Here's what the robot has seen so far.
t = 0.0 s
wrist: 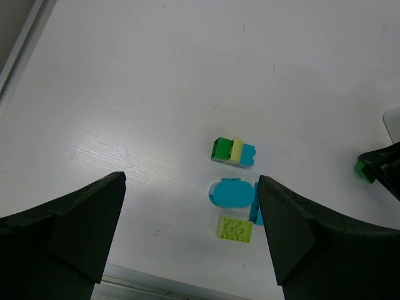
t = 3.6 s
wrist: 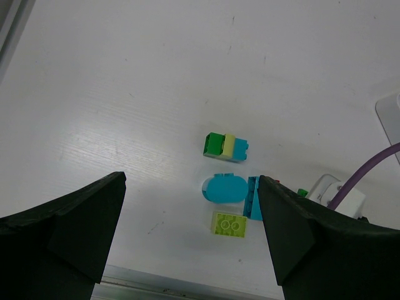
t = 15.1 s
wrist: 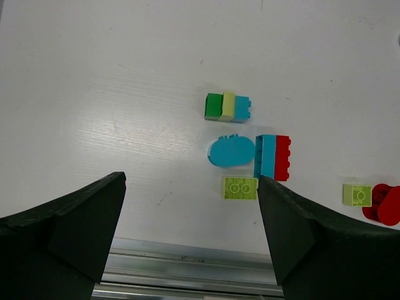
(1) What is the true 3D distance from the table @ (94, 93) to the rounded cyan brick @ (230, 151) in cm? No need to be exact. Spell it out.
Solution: Twenty-one centimetres
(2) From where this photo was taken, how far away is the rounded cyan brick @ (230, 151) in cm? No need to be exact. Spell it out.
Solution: Thirty-three centimetres
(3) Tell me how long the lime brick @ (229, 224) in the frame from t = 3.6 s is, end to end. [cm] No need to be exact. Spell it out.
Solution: Five centimetres
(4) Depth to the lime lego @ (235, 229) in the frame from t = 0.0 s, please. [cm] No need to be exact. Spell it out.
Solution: Thirty-six centimetres
